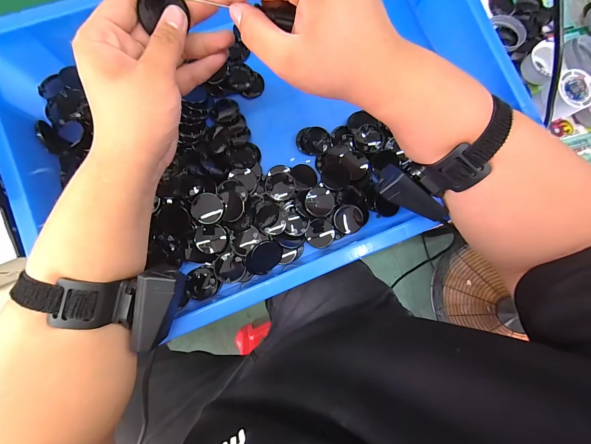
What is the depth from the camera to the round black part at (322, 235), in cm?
36.7
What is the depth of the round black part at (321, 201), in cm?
36.1
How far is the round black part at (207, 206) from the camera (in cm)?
34.8
